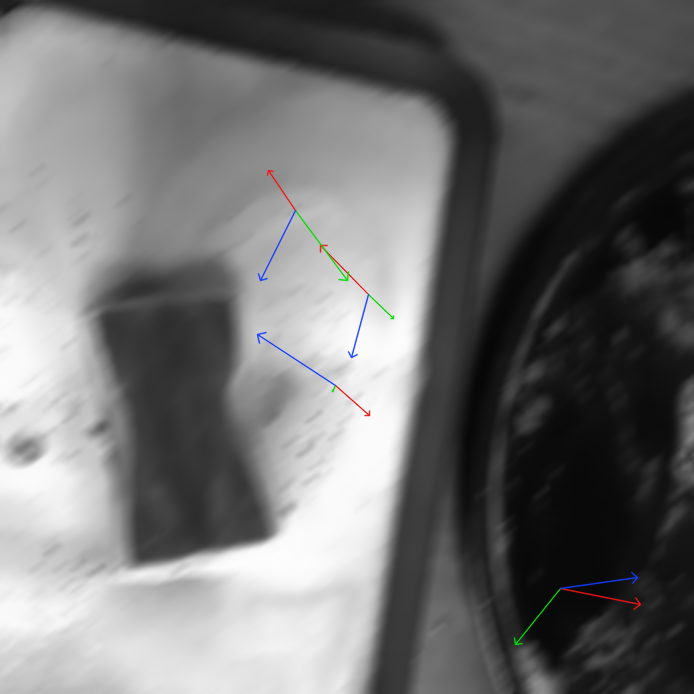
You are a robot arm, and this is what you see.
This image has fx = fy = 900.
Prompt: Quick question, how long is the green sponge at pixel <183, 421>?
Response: Around 8.8 cm.

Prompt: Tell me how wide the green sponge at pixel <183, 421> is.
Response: Around 4.6 cm.

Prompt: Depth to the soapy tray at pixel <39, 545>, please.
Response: Around 31.3 cm.

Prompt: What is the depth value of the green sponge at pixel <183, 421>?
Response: Around 30.3 cm.

